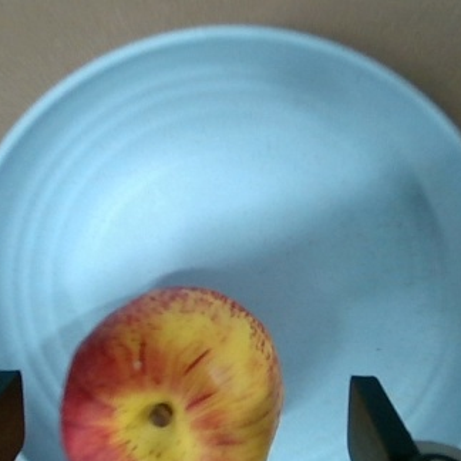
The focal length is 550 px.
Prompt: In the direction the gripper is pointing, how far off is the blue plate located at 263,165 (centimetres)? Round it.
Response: 5 centimetres

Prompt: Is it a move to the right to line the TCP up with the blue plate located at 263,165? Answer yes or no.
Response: Yes

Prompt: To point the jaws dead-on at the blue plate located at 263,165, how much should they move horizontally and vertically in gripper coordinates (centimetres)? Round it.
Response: Right by 3 centimetres, then up by 7 centimetres

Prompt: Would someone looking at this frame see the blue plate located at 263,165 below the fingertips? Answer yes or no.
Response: No

